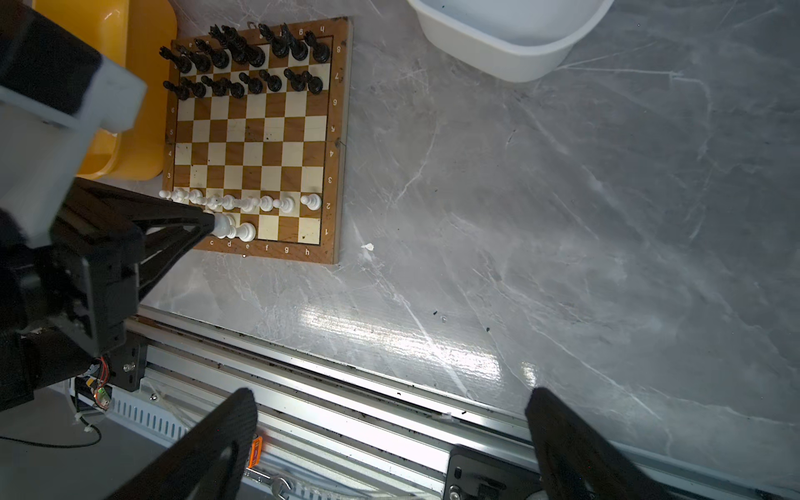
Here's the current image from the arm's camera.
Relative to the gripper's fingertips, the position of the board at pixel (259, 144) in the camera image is higher.
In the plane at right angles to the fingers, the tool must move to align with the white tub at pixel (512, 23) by 0.116 metres right and 0.140 metres up.
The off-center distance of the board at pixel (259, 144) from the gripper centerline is 0.143 metres left.
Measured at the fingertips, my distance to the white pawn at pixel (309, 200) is 0.223 metres.
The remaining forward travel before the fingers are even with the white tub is 0.254 metres.
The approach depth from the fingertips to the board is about 0.267 metres.
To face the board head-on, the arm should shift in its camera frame up.
